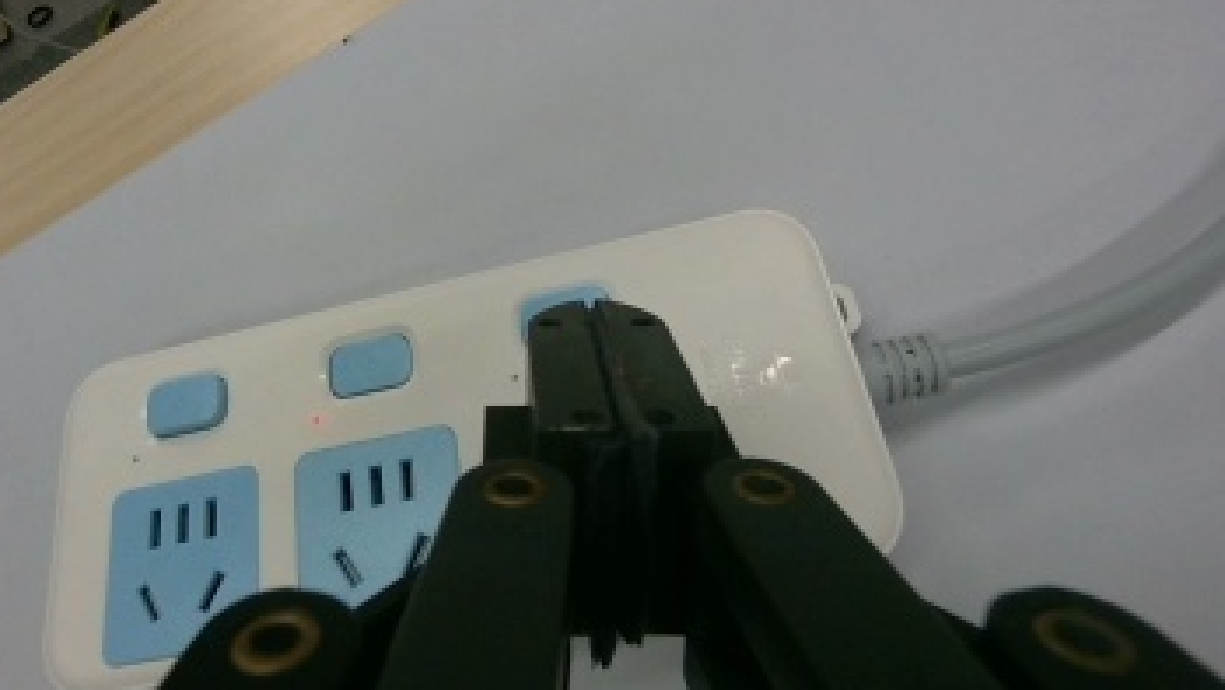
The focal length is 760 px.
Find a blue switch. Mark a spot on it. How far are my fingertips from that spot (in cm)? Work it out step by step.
Where the fingertips would meet: pixel (593, 362), depth ≈ 11.4 cm
Blue switch: pixel (372, 362), depth ≈ 15.7 cm
Forward = object depth - fingertip depth = 15.7 - 11.4 = 4.3 cm
Right of the fingertips ≈ -4.2 cm
Down from the fingertips ≈ 0.3 cm
Total distance = √(forward² + right² + down²) = √(4.3² + (-4.2)² + 0.3²) = 6.0 cm
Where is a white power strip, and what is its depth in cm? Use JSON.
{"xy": [274, 443], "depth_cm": 15.6}
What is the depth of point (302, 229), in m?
0.213
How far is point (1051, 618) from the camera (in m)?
0.058
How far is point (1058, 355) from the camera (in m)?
0.157
